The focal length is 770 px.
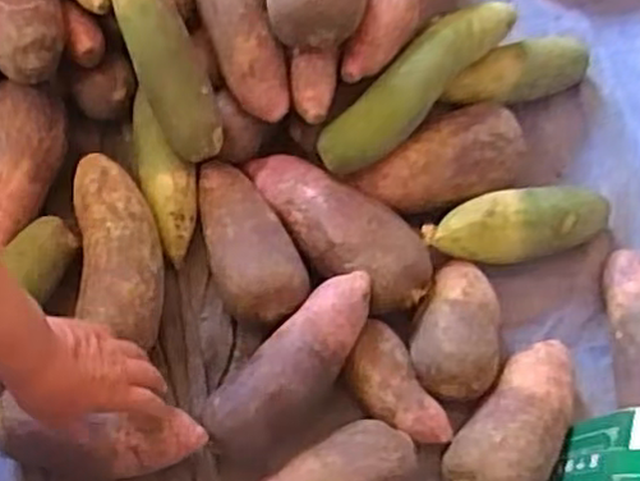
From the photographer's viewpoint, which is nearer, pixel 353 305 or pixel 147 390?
pixel 147 390

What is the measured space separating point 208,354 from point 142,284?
0.355 feet

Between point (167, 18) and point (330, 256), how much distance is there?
251mm

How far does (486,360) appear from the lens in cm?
68.8

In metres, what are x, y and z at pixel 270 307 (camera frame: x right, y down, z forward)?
(-0.044, 0.059, 0.685)

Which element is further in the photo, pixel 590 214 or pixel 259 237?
pixel 590 214

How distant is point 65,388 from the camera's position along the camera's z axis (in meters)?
0.495

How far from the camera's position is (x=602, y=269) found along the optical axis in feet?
2.651

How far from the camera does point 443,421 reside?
692 millimetres

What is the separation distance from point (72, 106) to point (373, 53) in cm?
29.1

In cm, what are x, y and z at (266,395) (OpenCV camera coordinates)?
(-4.3, 12.7, 62.7)

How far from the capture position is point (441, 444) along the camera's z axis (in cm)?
69.7

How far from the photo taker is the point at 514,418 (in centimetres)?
66.9

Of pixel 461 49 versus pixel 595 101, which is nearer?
pixel 461 49

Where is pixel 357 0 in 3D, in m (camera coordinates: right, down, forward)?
(0.022, -0.185, 0.671)

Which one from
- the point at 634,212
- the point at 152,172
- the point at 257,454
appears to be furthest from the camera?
the point at 634,212

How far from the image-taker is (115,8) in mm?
689

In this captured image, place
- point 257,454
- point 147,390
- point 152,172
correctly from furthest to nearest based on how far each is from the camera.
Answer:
point 152,172, point 257,454, point 147,390

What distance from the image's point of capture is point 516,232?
2.469 ft

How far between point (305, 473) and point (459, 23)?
1.358 ft

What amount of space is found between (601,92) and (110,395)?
2.022 ft

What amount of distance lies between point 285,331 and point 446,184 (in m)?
0.212

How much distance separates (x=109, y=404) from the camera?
53.0 cm
